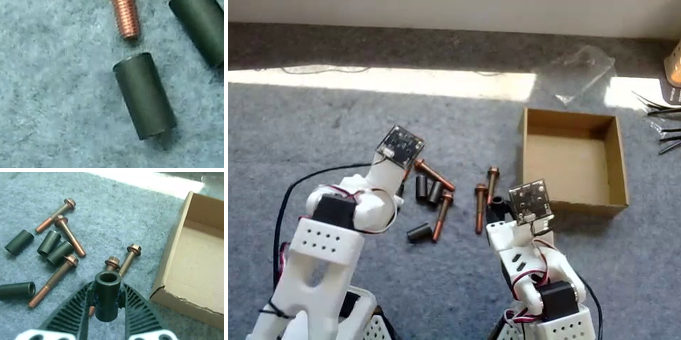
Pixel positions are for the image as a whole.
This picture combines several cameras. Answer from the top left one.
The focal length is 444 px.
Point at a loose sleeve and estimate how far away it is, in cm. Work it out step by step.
Position in the image: (145, 97)
Edge pixels: (129, 57), (159, 134)
Apparent size = √((159 - 129)² + (134 - 57)²) = 83 px
Physical size ≈ 3.5 cm
Depth = focal length × physical size / apparent size = 444 × 3.5 / 83 = 18.7 cm
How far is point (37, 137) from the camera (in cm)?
21.1
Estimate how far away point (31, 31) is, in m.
0.211
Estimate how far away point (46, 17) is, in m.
0.209
